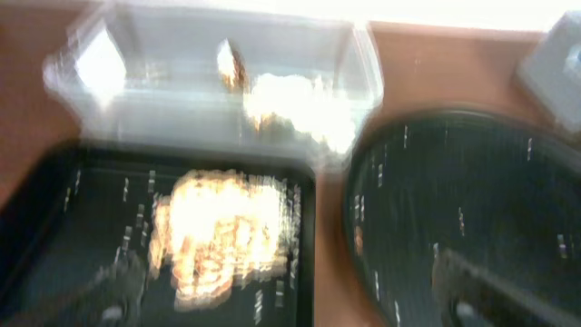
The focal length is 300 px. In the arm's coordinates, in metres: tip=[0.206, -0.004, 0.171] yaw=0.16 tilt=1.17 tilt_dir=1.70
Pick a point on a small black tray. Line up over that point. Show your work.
Small black tray: at (59, 241)
Spot straight below the gripper: below the picture
Gap right in the picture ≈ -0.198 m
Gap up in the picture ≈ 0.083 m
Picture right, in the arm's axes = (cos(yaw), sin(yaw)) = (cos(0.16), sin(0.16)) = (0.987, 0.159)
Picture up, in the arm's axes = (-sin(yaw), cos(yaw)) = (-0.159, 0.987)
Move = gap right × picture right + gap up × picture up = -0.198 × (0.987, 0.159) + 0.083 × (-0.159, 0.987) = (-0.209, 0.050) m
New position = tip + move = (0.206, -0.004) + (-0.209, 0.050) = (-0.003, 0.046) m
Distance to move = √((-0.209)² + 0.050²) = 0.215 m
Lined up before the move (within 0.02 m)? 0.215 ≥ 0.02, so no
